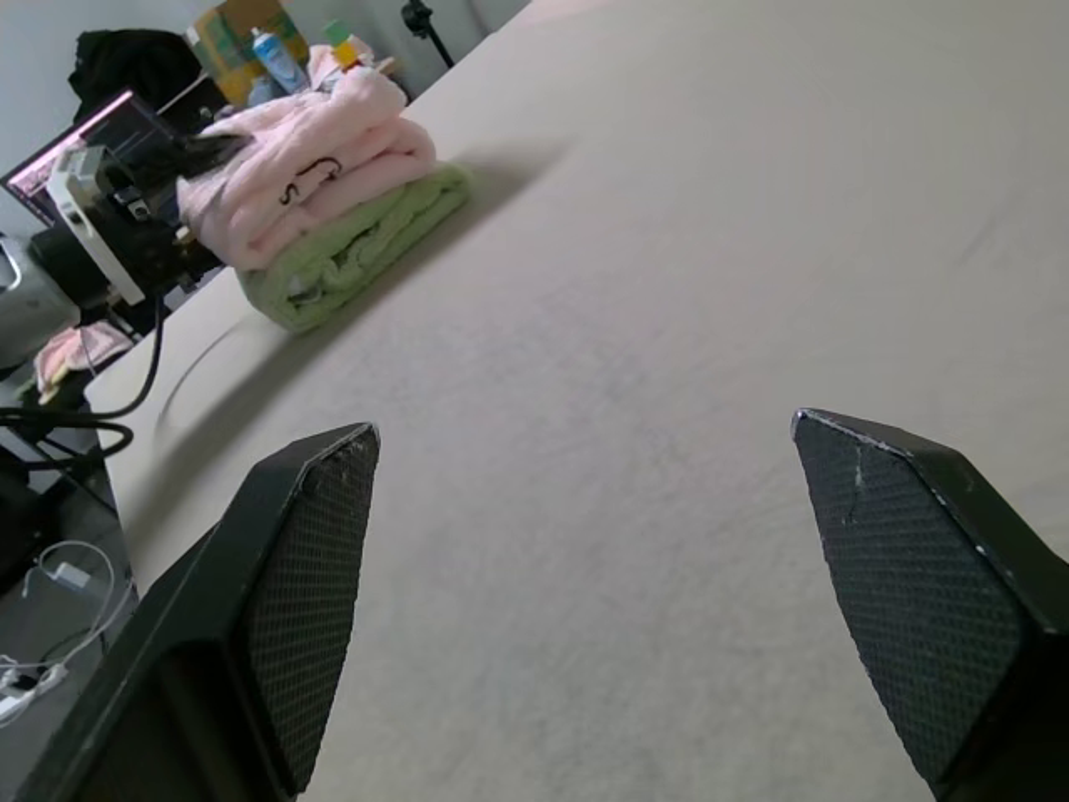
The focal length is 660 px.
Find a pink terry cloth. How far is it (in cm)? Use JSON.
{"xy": [324, 154], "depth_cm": 39.6}
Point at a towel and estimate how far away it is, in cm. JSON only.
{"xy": [331, 263], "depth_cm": 43.2}
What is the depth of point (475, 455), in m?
0.265
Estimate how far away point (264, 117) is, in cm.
43.2
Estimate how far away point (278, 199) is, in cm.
39.6
